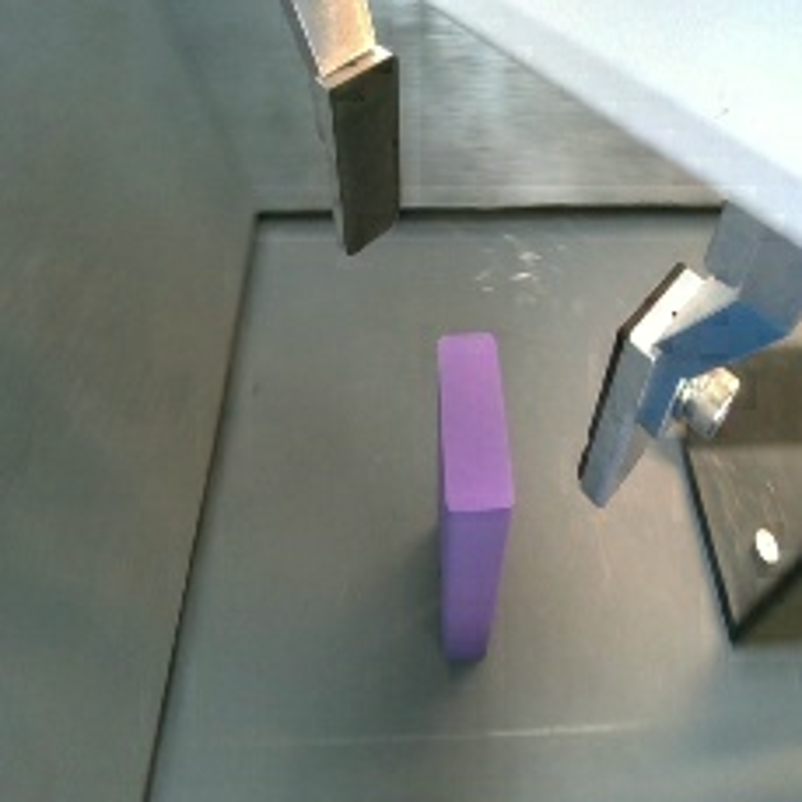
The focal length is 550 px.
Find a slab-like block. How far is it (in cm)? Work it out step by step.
Location: (474, 453)
Endpoints: (444, 497), (514, 496)
Apparent size = sqrt((514 - 444)^2 + (497 - 496)^2) = 70 px
Physical size: about 2.1 cm
Distance = focal length * physical size / apparent size = 550 * 2.1 / 70 = 16.5 cm
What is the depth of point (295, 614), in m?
0.252
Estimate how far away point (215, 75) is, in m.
0.351
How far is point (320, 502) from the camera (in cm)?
27.7
